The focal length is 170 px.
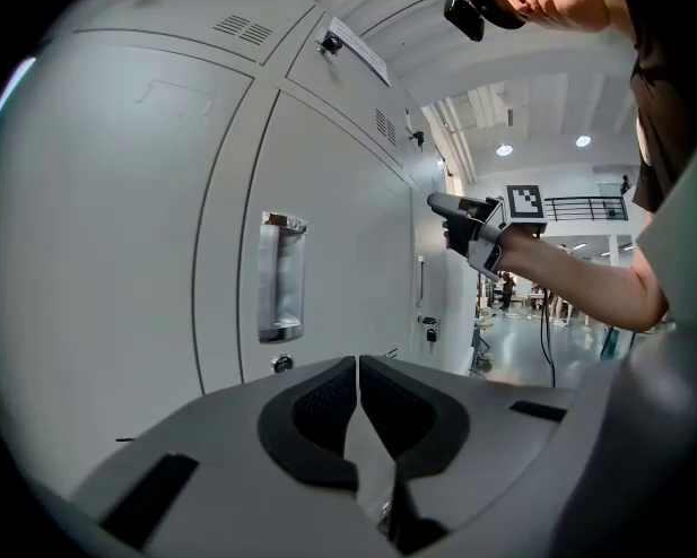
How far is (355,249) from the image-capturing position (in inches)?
7.84

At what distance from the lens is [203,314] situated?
0.303 feet

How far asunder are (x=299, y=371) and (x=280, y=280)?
7.5 cm

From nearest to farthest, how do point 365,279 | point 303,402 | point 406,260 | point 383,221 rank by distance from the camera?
point 303,402
point 365,279
point 383,221
point 406,260

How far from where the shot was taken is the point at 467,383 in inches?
2.47

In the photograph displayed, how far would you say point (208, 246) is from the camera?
0.311 ft

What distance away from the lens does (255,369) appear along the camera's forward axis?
0.12 m

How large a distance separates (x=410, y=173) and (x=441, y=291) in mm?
342

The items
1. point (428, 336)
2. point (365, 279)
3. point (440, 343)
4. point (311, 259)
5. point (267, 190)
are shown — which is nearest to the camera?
point (267, 190)

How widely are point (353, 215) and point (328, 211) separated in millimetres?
39

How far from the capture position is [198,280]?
0.09 metres

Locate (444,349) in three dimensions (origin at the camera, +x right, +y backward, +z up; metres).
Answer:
(0.337, -0.532, -0.251)

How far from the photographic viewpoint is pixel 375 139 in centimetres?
23.7

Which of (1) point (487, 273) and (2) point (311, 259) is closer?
(2) point (311, 259)

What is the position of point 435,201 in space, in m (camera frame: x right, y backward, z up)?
(0.158, -0.275, 0.141)

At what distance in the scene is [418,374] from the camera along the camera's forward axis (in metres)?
0.08

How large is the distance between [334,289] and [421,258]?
10.17 inches

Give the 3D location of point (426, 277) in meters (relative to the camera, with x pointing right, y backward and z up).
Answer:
(0.182, -0.379, 0.004)

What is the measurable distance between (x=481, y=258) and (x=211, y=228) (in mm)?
338

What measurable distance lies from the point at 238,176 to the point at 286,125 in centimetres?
7.9

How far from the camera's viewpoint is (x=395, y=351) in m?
0.28

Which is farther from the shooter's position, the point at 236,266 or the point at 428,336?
the point at 428,336

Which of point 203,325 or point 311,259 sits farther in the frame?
point 311,259
